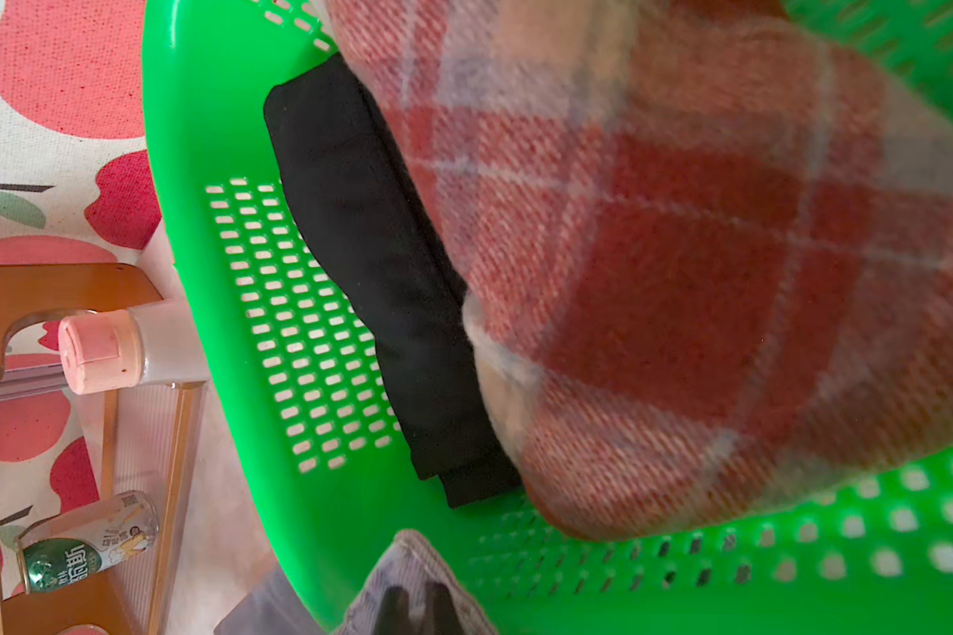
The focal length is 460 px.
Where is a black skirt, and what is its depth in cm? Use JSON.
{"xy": [391, 287], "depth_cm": 17.1}
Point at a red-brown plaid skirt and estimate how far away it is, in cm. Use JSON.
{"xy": [713, 236], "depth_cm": 8.4}
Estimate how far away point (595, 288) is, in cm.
9.4
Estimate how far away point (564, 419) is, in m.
0.110
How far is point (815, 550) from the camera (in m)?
0.087
